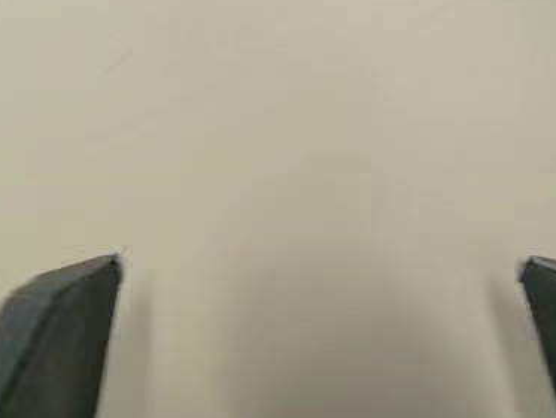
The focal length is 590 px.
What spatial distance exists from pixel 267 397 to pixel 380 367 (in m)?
0.021

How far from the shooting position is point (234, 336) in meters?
0.111

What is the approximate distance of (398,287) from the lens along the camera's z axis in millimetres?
117

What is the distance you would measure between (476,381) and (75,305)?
0.230ft

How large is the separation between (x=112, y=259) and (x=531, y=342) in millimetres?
77

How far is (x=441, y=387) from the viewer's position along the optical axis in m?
0.103

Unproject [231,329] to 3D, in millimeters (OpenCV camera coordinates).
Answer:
(-9, 23, 112)

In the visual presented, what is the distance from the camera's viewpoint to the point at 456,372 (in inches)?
4.13

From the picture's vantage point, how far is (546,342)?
0.098 meters

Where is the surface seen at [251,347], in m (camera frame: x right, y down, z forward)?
(-0.005, 0.026, 0.110)

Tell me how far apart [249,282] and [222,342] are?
0.014 metres

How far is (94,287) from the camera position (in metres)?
0.087

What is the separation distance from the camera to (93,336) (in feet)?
0.276

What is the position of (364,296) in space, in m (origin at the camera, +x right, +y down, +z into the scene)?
(0.017, 0.017, 0.116)

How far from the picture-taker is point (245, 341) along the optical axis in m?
0.111

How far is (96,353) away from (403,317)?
5.8 centimetres

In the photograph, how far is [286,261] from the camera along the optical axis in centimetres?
12.2
